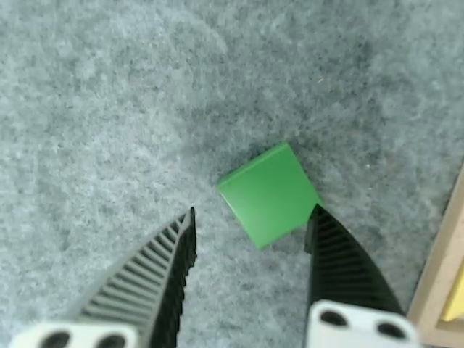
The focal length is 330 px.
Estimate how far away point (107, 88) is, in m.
0.136
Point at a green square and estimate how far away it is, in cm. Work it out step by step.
Location: (268, 192)
Edges: (236, 217), (306, 175)
Size in pixels = sqrt((306 - 236)^2 + (217 - 175)^2) = 82 px
True size ≈ 3.5 cm
Depth = focal length * true size / size in pixels = 330 * 3.5 / 82 = 14.1 cm
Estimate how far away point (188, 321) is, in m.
0.165
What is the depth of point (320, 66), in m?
0.137
